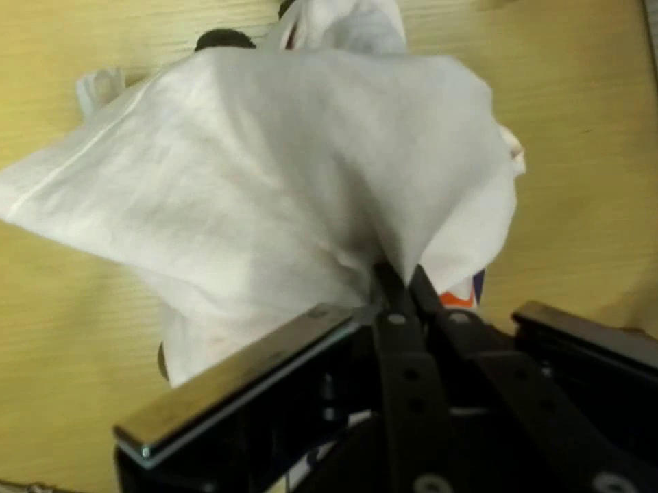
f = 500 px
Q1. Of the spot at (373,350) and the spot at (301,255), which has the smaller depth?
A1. the spot at (373,350)

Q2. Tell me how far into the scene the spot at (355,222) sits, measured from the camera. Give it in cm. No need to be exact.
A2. 17 centimeters

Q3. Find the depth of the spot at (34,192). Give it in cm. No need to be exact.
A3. 17 centimeters

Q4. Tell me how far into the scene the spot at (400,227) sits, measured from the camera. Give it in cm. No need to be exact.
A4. 16 centimeters

